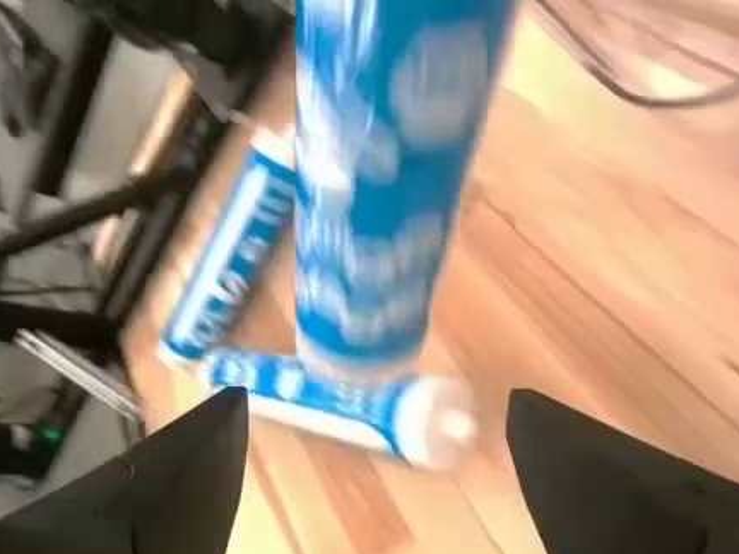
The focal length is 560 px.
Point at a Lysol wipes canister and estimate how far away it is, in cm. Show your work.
Location: (257, 214)
Endpoints: (210, 238), (264, 263)
Span in the image = √((264 - 210)² + (263 - 238)²) = 60 px
Physical span ≈ 4.8 cm
Depth = focal length · physical span / span in the image = 560 · 4.8 / 60 = 44.8 cm
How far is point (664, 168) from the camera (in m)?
0.254
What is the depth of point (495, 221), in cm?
31.6
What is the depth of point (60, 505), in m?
0.062
